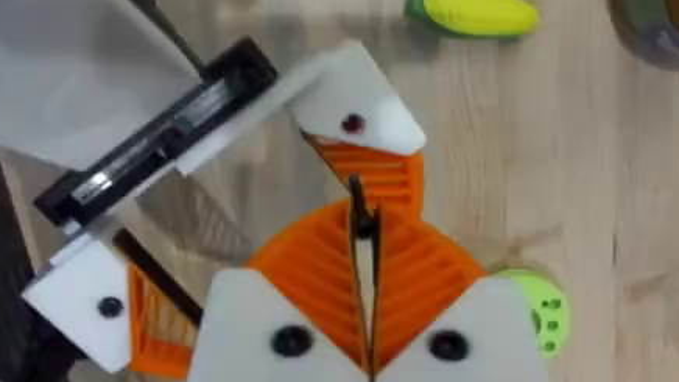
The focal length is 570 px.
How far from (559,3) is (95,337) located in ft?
1.202

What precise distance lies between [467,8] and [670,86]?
0.608 ft

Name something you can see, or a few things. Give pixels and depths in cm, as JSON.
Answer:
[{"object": "yellow vegetable", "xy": [477, 11], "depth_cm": 37.2}]

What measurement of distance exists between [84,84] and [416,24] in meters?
0.279

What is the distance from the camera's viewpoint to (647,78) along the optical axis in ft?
1.403

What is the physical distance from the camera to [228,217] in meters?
0.428

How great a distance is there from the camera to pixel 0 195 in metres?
1.267

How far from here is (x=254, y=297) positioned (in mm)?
154

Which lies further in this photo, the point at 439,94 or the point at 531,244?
the point at 531,244

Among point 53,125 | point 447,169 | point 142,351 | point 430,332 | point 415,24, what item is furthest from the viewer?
point 447,169

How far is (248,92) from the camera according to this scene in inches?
8.47

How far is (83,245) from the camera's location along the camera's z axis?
23.5 centimetres

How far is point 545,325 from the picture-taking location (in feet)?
1.487

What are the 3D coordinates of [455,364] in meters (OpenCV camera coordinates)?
(0.027, 0.040, 0.132)

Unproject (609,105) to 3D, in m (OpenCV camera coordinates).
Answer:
(0.207, -0.066, 0.431)

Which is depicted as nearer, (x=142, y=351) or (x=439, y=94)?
(x=142, y=351)

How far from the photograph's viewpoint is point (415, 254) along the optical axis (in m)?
0.171

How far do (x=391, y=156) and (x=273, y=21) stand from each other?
0.193 metres
